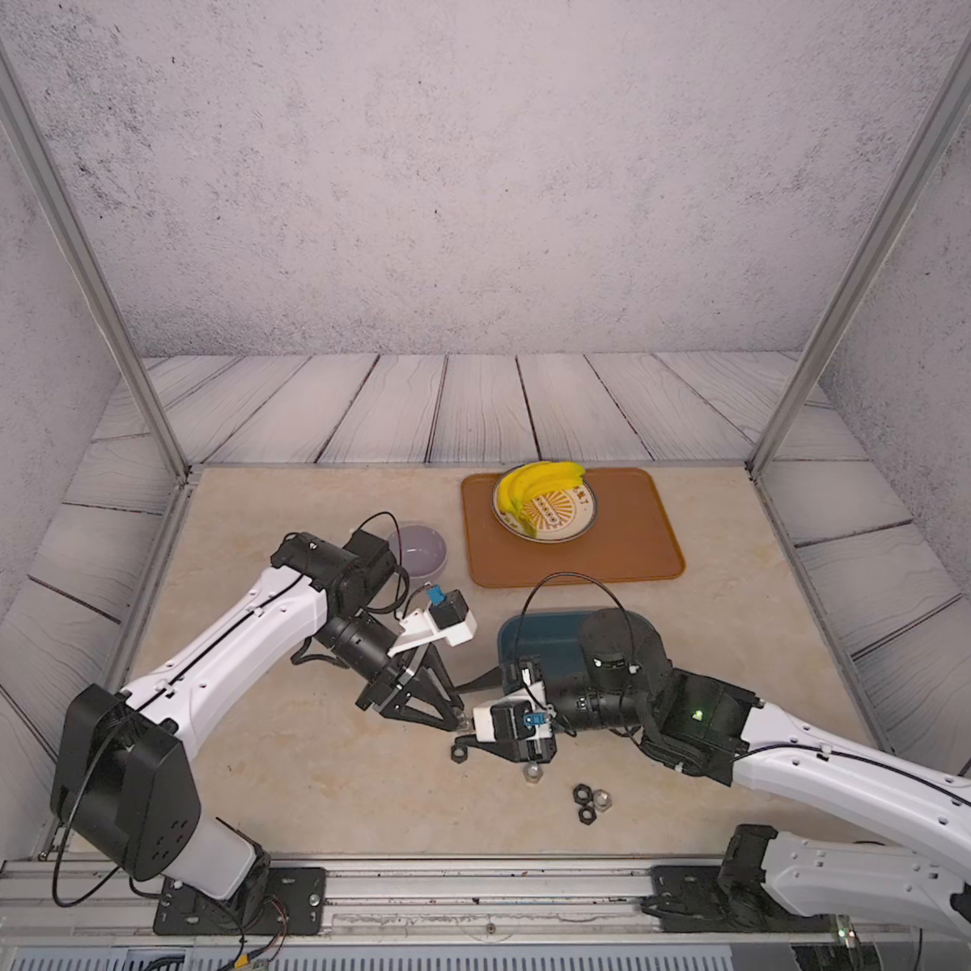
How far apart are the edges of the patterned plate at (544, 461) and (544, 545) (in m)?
0.159
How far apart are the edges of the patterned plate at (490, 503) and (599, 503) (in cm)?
20.5
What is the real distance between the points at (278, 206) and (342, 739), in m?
0.780
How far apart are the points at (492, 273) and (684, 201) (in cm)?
29.3
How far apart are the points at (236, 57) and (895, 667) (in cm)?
123.0
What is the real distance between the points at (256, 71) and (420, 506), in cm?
70.7
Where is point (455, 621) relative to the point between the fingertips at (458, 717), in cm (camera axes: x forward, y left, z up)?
-4.0, 0.4, 11.1
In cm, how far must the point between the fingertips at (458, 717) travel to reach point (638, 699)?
20.0
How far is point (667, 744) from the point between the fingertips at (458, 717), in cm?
21.6
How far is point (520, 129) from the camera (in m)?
0.816
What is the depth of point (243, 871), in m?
0.635
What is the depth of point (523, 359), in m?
1.081
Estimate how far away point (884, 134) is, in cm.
81.9
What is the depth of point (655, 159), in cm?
84.3
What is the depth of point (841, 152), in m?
0.835
